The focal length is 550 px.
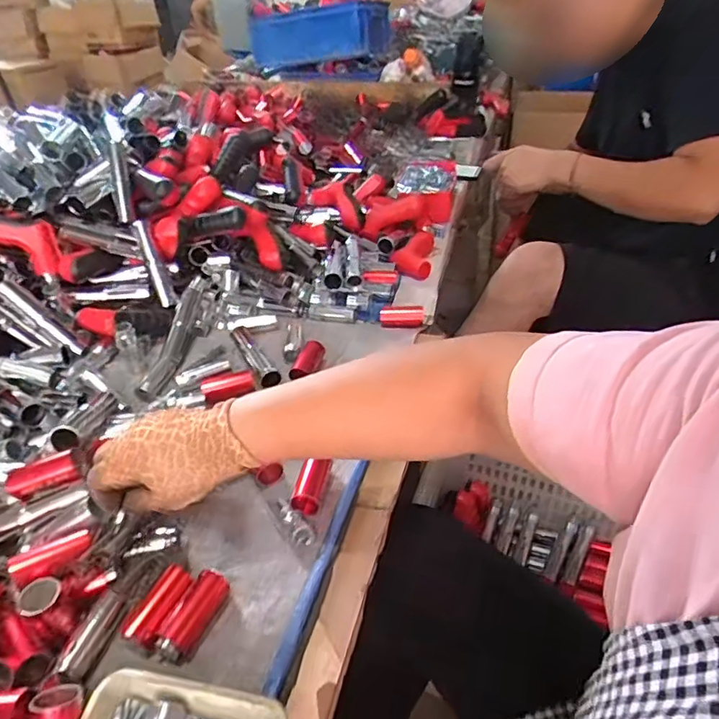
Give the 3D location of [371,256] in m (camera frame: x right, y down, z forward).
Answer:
(0.020, -0.172, 0.905)

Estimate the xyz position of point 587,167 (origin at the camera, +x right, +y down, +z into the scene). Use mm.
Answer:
(396, -334, 947)

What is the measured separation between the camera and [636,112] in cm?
101.0

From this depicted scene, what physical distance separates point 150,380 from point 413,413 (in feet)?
1.33

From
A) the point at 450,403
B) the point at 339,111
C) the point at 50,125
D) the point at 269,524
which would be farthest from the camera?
the point at 339,111

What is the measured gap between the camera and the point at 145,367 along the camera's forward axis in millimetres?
742

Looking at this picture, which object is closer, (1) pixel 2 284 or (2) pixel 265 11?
(1) pixel 2 284

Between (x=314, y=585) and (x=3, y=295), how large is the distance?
0.54 meters

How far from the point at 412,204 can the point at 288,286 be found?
296 mm

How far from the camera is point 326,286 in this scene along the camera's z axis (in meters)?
0.82

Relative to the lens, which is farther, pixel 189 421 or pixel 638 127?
pixel 638 127

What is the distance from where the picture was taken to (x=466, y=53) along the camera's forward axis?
4.919 feet

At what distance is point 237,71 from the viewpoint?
1.95 m

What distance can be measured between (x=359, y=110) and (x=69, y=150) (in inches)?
37.91

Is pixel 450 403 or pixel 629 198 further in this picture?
pixel 629 198

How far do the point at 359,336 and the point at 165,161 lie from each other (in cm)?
41.7

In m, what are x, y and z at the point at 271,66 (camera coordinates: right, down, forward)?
(-0.294, -0.982, 1.829)

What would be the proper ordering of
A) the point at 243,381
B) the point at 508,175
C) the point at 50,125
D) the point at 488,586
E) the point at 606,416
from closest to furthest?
the point at 606,416 → the point at 488,586 → the point at 243,381 → the point at 50,125 → the point at 508,175

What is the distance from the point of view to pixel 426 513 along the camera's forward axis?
2.234 ft

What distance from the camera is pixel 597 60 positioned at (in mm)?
1604

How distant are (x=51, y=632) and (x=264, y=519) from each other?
0.19 metres

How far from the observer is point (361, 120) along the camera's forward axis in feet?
5.00

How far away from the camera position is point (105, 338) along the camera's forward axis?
769 millimetres
